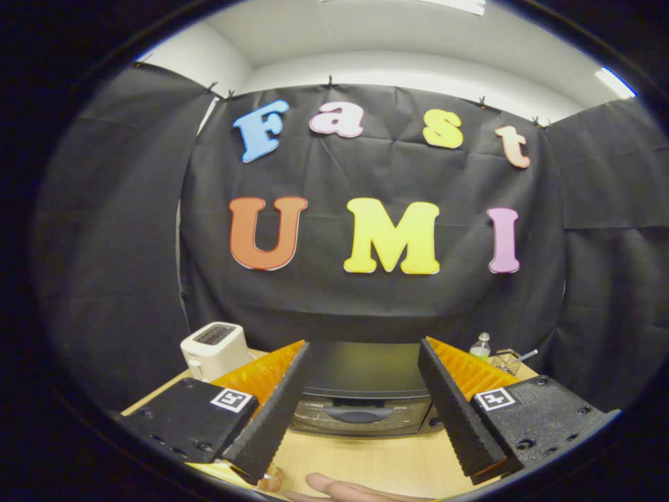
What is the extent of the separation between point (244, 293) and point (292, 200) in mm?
426

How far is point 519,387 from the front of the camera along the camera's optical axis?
0.160 ft

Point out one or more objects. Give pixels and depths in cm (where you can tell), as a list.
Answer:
- small plastic bottle (481, 347): 44.5 cm
- wooden table (368, 464)
- dark toaster oven (362, 390): 30.2 cm
- white slot toaster (214, 349): 43.5 cm
- wire basket (506, 360)

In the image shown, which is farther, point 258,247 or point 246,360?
point 258,247

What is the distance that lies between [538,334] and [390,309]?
2.511 ft

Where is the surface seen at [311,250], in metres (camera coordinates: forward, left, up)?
(0.767, 0.081, 0.001)

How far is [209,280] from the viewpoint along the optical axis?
0.77 m

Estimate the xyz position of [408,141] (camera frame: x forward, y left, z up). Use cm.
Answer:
(78.8, -28.6, 52.3)

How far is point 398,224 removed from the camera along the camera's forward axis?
0.77 m

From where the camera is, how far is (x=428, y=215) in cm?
76.3

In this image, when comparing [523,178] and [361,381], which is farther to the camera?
[523,178]

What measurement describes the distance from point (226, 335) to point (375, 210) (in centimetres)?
66.9

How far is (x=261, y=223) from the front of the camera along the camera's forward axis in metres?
0.79

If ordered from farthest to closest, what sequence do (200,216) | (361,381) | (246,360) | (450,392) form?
(200,216), (246,360), (361,381), (450,392)

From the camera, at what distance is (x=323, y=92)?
839mm

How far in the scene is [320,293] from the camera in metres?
0.75

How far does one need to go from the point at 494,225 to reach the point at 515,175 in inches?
13.91

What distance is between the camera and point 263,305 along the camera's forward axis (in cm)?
75.6
